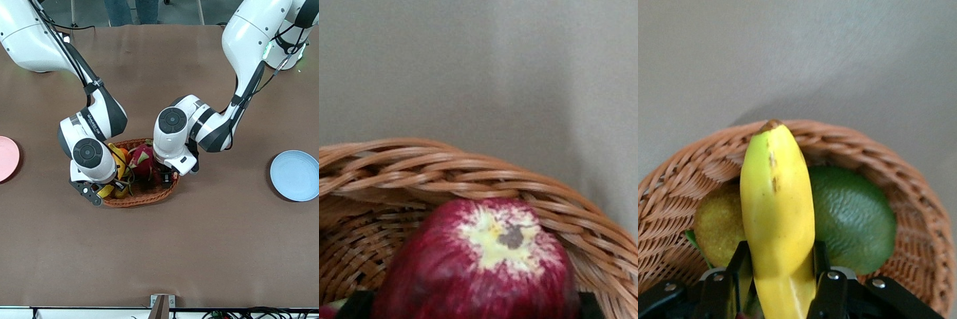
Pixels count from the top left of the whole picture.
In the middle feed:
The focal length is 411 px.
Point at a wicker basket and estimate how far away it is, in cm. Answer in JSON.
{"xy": [476, 174], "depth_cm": 14.1}
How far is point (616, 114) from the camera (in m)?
0.209
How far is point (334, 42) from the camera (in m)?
0.191
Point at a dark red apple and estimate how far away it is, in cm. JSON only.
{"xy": [476, 290], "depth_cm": 11.7}
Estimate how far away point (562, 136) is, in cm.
20.9
